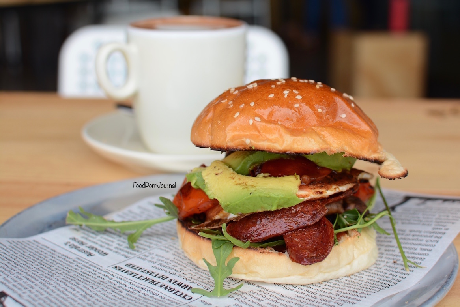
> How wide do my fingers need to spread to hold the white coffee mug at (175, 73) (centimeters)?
7.7 cm.
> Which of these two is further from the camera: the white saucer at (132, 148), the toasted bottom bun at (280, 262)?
The white saucer.
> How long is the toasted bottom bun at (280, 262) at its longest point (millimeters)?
100 mm.
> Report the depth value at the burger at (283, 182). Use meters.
0.389 m.
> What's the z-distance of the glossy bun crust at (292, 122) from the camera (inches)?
15.4 in.
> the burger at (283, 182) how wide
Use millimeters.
109 mm.
